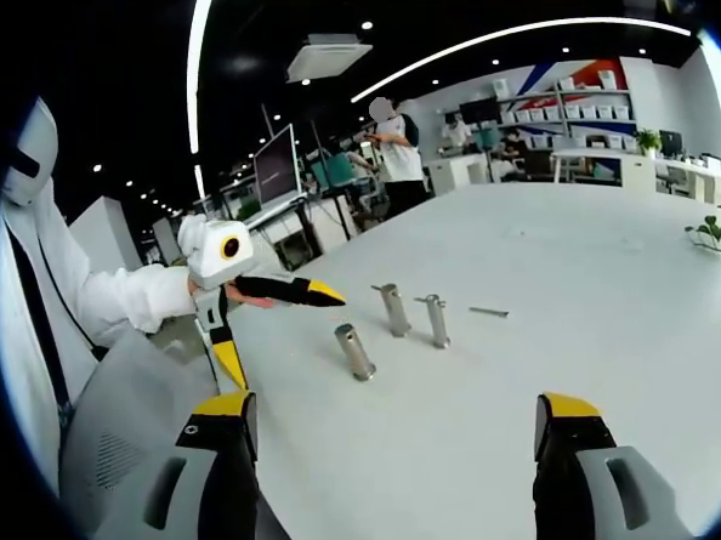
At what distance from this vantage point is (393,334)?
0.31 m

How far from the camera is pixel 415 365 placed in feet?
0.83

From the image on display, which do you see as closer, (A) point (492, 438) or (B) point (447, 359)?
(A) point (492, 438)

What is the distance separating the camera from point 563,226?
16.55 inches

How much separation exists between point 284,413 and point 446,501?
19.2cm

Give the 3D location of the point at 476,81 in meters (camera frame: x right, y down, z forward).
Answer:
(2.323, -4.073, 3.996)

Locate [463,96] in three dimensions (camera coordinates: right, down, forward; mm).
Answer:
(2105, -3825, 4354)

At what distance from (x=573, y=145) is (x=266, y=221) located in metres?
5.21

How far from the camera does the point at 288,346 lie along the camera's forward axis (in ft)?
1.20

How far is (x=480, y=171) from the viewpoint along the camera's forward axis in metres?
3.38

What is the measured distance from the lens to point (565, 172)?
10.445 feet

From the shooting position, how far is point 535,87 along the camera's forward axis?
318.7 cm

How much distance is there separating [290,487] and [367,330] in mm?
224

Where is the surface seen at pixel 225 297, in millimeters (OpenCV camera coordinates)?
(-153, 29, 262)

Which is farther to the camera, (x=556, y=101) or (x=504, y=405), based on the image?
(x=556, y=101)

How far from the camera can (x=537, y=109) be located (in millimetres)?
3375

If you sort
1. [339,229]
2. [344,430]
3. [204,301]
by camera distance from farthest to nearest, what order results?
[339,229] → [204,301] → [344,430]

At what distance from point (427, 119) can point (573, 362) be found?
20.336ft

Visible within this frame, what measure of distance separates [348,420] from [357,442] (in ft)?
0.09

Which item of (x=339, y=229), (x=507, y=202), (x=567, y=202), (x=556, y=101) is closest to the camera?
(x=567, y=202)

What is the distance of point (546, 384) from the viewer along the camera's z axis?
16.6 cm

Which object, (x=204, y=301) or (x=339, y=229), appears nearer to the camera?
(x=204, y=301)

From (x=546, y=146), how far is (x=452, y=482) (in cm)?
547.1
